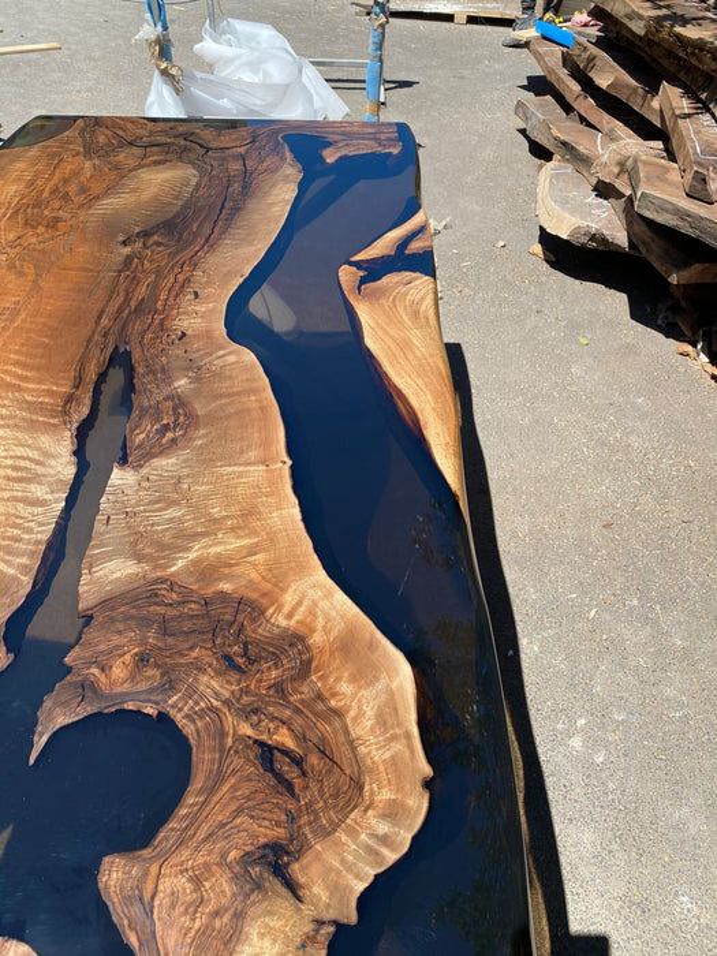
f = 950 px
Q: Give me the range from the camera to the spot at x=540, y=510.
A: Approx. 9.2 ft.
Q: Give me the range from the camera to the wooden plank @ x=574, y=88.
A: Approx. 12.7 ft.
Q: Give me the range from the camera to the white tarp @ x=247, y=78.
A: Approx. 11.8 ft.
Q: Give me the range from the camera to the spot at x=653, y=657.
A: Approx. 8.2 ft.
